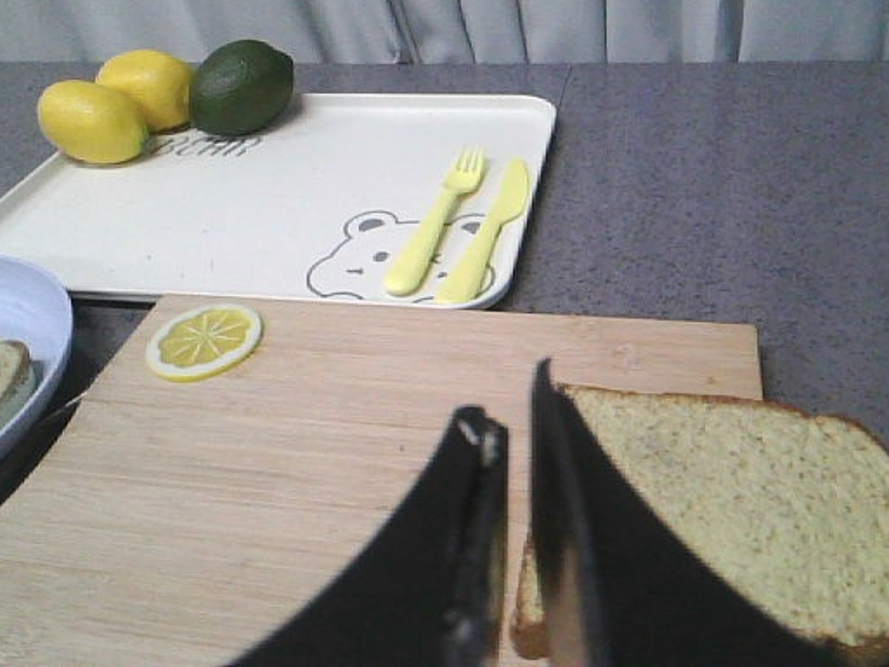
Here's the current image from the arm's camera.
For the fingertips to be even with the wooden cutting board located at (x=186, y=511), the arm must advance 20.1 cm.
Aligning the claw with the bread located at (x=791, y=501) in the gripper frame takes 10.6 cm to the right and 13.9 cm down.
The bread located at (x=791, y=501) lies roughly 24.5 cm from the fingertips.
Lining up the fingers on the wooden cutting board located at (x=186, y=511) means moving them 13.7 cm to the left and 16.8 cm down.
